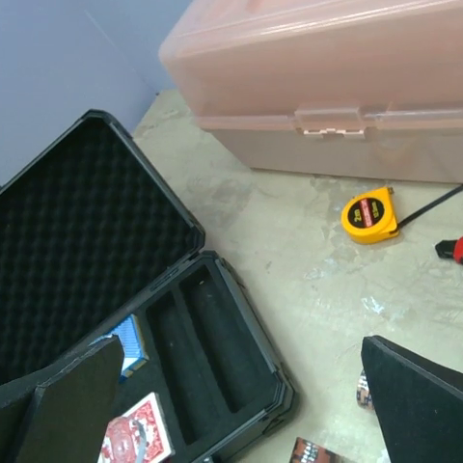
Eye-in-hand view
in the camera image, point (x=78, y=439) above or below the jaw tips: below
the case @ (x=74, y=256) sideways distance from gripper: left: 211 millimetres
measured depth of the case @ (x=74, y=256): 522 millimetres
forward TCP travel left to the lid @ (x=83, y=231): 307 millimetres
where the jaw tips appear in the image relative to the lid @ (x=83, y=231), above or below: below
